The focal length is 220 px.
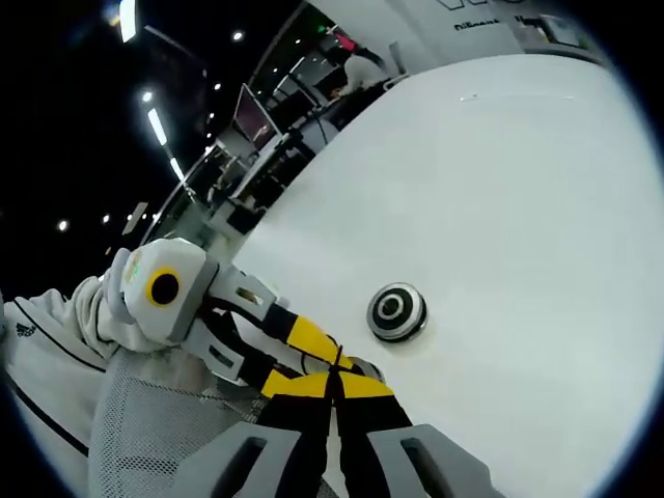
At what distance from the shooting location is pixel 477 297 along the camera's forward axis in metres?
0.124

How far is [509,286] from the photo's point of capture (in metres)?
0.110

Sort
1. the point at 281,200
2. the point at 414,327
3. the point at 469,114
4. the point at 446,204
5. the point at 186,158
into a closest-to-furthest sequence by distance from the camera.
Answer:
1. the point at 414,327
2. the point at 446,204
3. the point at 469,114
4. the point at 281,200
5. the point at 186,158

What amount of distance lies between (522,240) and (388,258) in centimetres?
12.1

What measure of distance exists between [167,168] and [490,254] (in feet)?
17.562

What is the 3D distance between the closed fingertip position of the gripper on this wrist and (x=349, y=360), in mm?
9

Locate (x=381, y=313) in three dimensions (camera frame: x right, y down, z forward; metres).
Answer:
(0.032, 0.034, 0.144)

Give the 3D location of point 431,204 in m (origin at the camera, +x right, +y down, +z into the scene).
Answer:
(0.097, -0.060, 0.201)

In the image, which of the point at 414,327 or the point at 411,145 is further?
the point at 411,145

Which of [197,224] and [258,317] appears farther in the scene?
[197,224]

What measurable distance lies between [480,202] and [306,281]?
8.22 inches

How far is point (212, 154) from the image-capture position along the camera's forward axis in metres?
4.011

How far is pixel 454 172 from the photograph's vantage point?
0.664 ft

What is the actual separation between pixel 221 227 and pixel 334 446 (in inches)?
159.93

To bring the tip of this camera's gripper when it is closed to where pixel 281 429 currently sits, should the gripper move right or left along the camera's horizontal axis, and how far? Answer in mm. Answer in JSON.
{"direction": "left", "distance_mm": 20}

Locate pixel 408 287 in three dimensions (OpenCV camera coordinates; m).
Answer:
(0.050, 0.016, 0.143)

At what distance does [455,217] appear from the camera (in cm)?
17.2

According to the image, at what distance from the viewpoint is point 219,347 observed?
0.138 m

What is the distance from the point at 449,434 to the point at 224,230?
411.7cm

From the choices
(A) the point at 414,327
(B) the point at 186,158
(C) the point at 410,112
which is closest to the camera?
(A) the point at 414,327

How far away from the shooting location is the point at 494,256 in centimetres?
12.9

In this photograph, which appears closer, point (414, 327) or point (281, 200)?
point (414, 327)

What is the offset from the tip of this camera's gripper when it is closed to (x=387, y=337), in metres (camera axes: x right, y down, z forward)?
(0.031, -0.013, 0.011)

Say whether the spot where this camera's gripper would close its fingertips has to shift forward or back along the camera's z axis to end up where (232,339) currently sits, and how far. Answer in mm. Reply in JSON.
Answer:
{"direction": "forward", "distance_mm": 27}

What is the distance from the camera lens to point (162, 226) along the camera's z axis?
13.099 feet

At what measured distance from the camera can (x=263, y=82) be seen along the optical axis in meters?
3.061

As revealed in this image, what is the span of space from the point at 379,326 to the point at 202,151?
559.5 centimetres
